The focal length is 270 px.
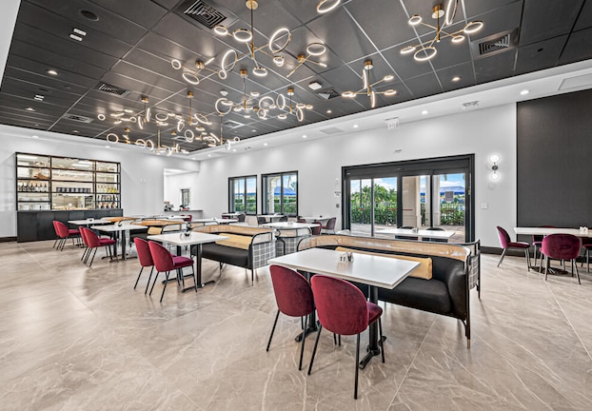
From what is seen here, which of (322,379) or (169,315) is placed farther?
(169,315)

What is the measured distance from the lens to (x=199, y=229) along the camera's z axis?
589cm

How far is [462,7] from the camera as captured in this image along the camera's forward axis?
3.46 m

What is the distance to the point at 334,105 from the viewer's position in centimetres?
698

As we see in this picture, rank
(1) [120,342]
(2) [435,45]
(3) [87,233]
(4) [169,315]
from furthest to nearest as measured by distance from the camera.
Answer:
1. (3) [87,233]
2. (2) [435,45]
3. (4) [169,315]
4. (1) [120,342]

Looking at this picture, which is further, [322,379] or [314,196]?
[314,196]

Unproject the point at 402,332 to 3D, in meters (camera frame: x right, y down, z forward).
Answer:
(1.15, 1.38, 2.99)

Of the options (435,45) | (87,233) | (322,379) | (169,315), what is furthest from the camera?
(87,233)

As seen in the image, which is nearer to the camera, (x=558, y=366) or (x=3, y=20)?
(x=558, y=366)

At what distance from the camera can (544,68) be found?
16.6ft

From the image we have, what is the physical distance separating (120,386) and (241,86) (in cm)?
543

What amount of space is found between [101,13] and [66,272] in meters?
4.71

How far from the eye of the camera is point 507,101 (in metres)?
6.49

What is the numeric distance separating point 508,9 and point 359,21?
73.8 inches

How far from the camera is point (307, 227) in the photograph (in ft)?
20.9

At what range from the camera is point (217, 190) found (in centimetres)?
1399

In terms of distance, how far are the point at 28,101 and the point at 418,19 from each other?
28.0ft

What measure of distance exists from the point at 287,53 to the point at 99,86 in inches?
165

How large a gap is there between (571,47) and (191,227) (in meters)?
7.70

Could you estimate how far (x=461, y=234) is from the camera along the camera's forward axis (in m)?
7.39

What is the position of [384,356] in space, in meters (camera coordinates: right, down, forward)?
(0.82, 1.39, 2.54)

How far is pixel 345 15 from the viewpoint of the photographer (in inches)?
142

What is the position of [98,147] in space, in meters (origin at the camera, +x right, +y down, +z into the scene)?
(-8.09, -2.36, 11.23)
